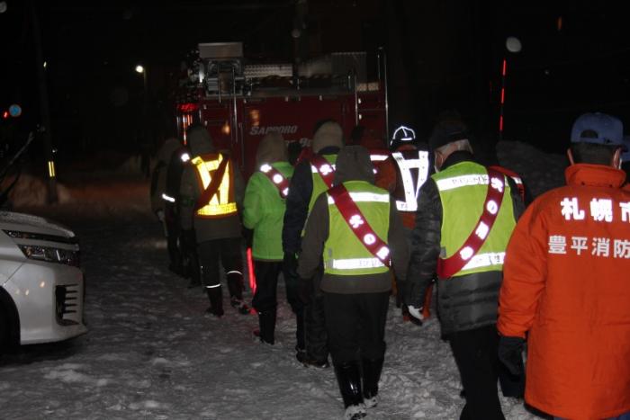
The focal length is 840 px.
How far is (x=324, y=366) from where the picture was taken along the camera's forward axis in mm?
6859

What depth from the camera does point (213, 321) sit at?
8.77 meters

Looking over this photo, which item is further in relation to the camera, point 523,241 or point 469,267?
point 469,267

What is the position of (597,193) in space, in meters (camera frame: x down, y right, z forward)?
(-0.07, 1.16, 3.43)

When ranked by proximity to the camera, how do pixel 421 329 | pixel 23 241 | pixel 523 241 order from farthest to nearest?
pixel 421 329 → pixel 23 241 → pixel 523 241

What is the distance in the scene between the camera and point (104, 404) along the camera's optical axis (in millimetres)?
5906

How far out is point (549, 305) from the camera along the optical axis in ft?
11.4

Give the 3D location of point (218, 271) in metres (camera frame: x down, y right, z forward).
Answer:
(0.64, -1.01, 8.73)

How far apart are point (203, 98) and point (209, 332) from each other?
15.7 feet

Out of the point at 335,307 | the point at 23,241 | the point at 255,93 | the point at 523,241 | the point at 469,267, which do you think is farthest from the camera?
the point at 255,93

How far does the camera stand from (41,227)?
6.95m

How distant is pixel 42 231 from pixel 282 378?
229 cm

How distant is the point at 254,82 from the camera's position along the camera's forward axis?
494 inches

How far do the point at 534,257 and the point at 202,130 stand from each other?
5.57 meters

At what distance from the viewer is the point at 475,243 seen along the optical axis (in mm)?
4570

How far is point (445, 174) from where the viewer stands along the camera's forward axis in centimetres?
461

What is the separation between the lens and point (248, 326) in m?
8.48

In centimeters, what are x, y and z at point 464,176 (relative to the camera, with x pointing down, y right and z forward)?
(-18, 82, 461)

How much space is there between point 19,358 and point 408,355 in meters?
3.32

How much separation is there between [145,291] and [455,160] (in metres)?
6.61

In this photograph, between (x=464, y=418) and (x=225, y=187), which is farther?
(x=225, y=187)

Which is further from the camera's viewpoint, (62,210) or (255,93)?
(62,210)

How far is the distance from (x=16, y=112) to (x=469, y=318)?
24.8 meters
